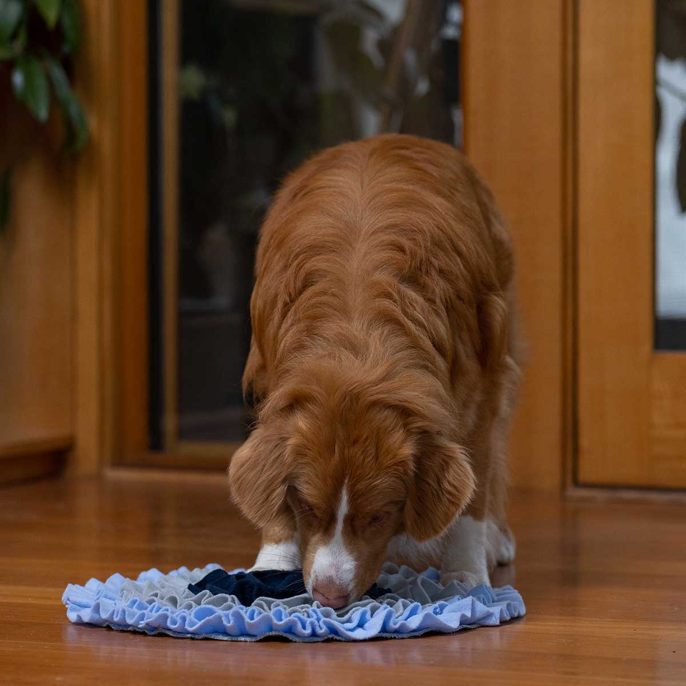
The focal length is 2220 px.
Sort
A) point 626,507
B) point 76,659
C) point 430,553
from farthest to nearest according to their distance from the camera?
point 626,507
point 430,553
point 76,659

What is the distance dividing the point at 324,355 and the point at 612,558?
144 centimetres

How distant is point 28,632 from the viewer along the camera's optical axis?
3.59 m

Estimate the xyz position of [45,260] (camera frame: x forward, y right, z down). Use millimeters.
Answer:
(7512, -1005, -277)

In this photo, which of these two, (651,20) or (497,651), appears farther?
(651,20)

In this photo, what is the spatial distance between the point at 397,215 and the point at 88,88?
3640 mm

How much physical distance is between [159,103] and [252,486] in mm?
4297

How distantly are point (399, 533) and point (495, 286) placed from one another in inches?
27.1

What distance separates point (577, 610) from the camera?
3925 mm

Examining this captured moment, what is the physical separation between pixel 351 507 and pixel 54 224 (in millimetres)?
4216

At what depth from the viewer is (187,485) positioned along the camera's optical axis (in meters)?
7.13

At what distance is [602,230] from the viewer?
6.50 meters

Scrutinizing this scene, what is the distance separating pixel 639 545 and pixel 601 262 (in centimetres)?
153

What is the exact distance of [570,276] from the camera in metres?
6.59

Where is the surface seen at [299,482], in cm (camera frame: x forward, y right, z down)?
(353, -7, 22)

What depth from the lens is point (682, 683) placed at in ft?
10.1

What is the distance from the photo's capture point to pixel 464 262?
408cm

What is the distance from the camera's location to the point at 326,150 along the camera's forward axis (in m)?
4.64

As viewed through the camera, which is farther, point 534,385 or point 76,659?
point 534,385

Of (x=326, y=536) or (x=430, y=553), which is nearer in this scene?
(x=326, y=536)

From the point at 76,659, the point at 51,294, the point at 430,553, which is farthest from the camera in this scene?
the point at 51,294

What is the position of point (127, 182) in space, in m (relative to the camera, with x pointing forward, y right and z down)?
(7.59, -0.74, -0.55)

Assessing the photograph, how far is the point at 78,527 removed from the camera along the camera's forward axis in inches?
220
